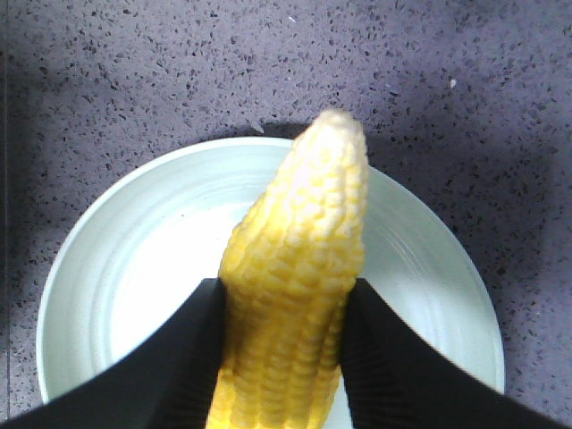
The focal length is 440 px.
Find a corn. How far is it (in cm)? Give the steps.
Location: (292, 258)
Edge pixels: (220, 265), (356, 276)
Span in pixels = √((356 - 220)² + (276 - 265)²) = 136 px
Physical span ≈ 3.5 cm
Depth = focal length · physical span / span in pixels = 440 · 3.5 / 136 = 11.3 cm
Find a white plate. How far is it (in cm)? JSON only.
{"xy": [154, 234], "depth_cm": 20.3}
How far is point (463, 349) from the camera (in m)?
0.177
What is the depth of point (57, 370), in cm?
20.3
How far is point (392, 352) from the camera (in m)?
0.081
